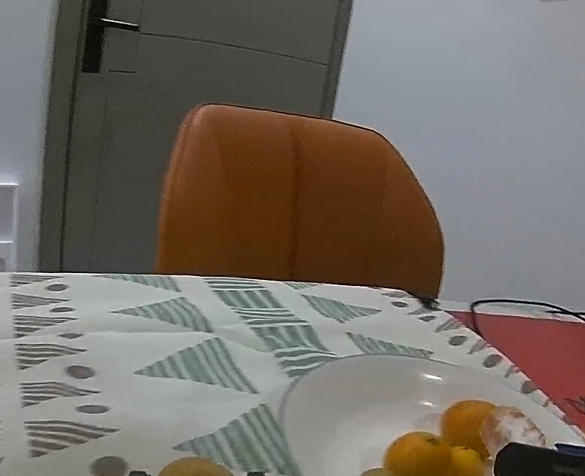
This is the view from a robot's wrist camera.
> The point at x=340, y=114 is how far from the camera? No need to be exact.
approx. 1.8 m
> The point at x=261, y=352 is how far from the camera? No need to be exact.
approx. 0.4 m
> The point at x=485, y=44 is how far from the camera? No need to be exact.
approx. 1.2 m
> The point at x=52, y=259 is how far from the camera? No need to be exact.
approx. 1.6 m
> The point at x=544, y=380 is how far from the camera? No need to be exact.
approx. 0.5 m
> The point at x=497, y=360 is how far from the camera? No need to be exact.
approx. 0.5 m
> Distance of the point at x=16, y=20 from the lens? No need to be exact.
approx. 1.4 m
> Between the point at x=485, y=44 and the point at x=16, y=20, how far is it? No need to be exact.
approx. 1.2 m
